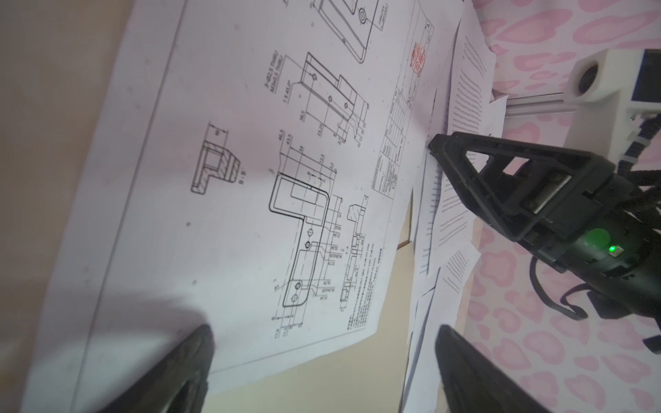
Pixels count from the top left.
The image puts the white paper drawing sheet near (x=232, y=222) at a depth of 9.8 cm.
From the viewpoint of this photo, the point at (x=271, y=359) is 12.2 cm away.
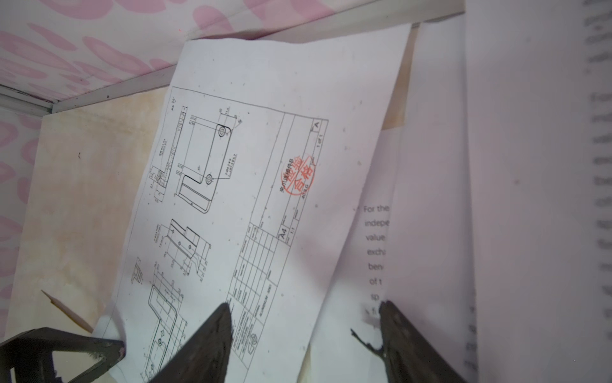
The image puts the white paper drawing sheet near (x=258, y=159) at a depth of 14.2 cm.
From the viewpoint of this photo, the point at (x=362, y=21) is 12.1 cm away.
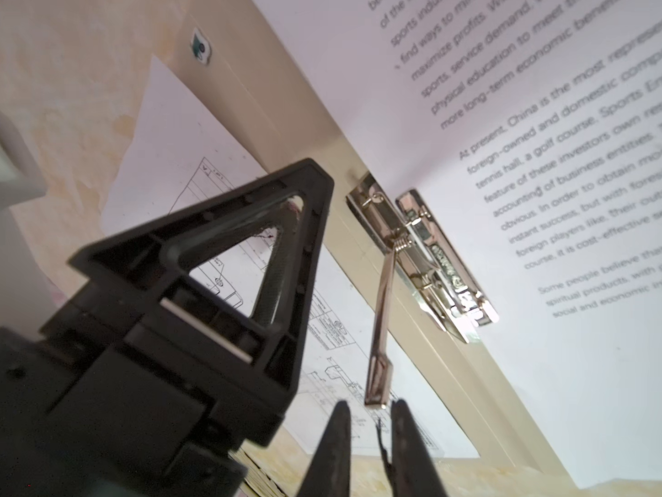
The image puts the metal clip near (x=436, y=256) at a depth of 14.3 cm.
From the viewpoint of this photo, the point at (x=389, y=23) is 10.6 cm away.
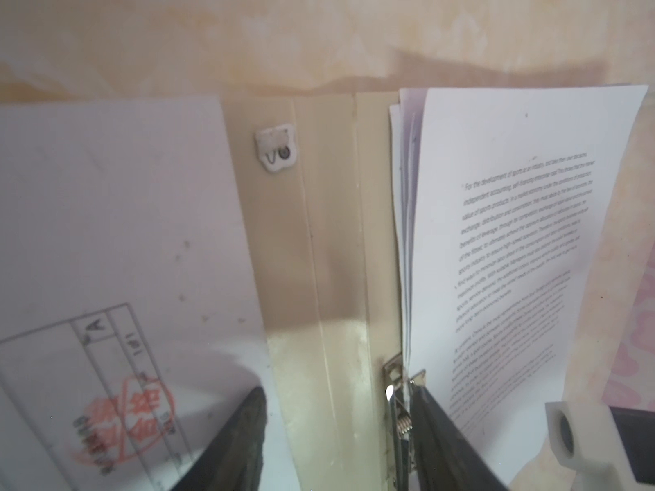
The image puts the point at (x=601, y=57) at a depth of 15.2 cm.
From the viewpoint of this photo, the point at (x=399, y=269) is 10.8 cm away.
